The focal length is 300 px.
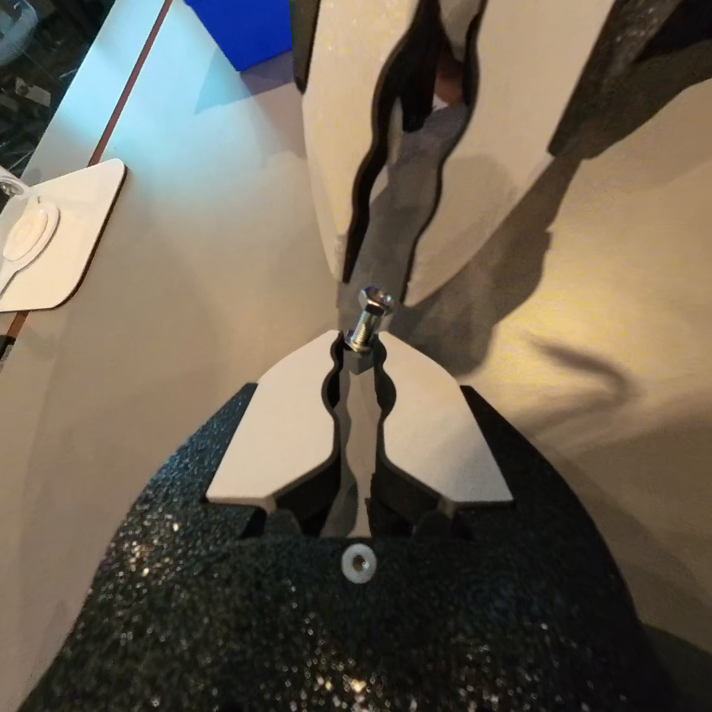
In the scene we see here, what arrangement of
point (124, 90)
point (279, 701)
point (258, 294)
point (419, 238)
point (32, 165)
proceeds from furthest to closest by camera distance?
point (32, 165)
point (124, 90)
point (258, 294)
point (419, 238)
point (279, 701)

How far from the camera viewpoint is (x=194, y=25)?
356 millimetres

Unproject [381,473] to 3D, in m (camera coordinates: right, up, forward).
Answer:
(0.006, -0.029, 0.075)

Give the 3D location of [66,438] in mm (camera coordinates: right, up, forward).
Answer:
(-202, -58, 209)

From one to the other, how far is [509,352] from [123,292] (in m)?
0.28

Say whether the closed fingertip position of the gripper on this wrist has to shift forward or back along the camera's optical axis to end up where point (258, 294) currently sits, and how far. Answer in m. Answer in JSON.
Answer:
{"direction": "forward", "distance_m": 0.046}

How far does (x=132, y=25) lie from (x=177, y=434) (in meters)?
0.62

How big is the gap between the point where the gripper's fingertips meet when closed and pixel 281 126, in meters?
0.20

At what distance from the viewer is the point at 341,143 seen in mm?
89

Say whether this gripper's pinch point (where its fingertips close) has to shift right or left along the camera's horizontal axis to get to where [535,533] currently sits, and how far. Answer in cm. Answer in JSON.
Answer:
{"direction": "right", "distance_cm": 3.5}

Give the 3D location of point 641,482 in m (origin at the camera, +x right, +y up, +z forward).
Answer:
(0.098, -0.043, 0.103)

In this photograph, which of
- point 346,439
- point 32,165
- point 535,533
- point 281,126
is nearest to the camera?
point 535,533

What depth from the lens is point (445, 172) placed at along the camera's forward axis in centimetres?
8.4

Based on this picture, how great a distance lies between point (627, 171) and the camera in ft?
0.45

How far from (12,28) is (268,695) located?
3655 millimetres

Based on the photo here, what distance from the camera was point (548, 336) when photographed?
12.6 centimetres

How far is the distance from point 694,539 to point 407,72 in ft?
0.56

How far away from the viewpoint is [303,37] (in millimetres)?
83

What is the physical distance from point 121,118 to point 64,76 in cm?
315.1

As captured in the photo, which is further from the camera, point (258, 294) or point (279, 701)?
point (258, 294)

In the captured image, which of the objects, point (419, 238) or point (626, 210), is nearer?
point (419, 238)

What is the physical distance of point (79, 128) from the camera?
379 mm

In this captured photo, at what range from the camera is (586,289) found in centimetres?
12.7

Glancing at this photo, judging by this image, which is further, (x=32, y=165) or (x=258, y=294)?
(x=32, y=165)

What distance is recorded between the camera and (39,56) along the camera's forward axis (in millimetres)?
2071

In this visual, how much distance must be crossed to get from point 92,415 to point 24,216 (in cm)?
28.2

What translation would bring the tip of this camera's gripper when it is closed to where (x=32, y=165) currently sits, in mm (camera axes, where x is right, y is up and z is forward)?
(-430, 245, 253)
